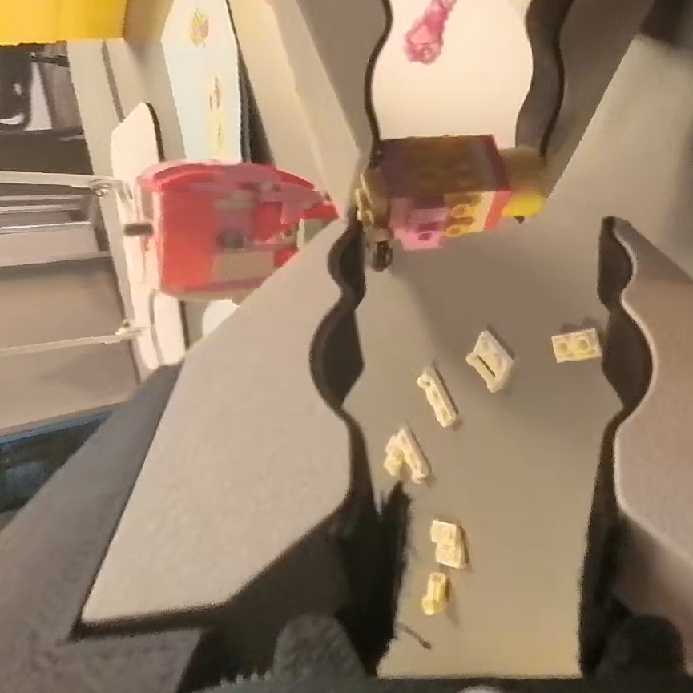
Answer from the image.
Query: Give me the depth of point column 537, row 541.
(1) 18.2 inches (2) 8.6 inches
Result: 2
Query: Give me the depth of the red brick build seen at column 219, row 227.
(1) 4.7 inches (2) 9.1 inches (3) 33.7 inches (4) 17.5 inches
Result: 2
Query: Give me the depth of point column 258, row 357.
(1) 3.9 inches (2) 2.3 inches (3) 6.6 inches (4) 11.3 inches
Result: 1
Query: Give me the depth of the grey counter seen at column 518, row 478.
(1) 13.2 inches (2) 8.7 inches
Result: 2
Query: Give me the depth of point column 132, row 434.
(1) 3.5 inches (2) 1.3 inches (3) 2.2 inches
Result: 1
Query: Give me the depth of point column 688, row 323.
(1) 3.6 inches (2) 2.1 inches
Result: 1
